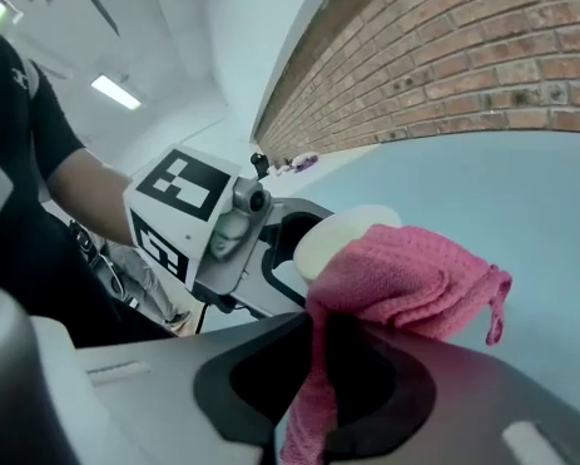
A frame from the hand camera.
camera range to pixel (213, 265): 13.7cm
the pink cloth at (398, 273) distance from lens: 7.7cm
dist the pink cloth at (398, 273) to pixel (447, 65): 64.5cm
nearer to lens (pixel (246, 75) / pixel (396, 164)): Pixel (396, 164)
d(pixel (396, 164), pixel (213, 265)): 50.2cm
